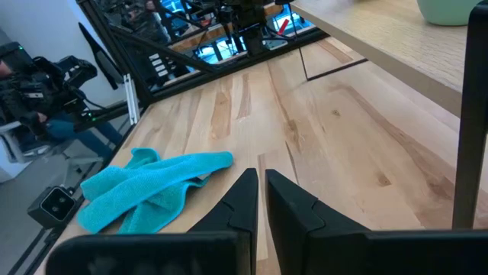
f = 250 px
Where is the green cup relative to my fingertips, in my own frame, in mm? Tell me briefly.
It's 101 mm to the right, 73 mm up and 55 mm forward.

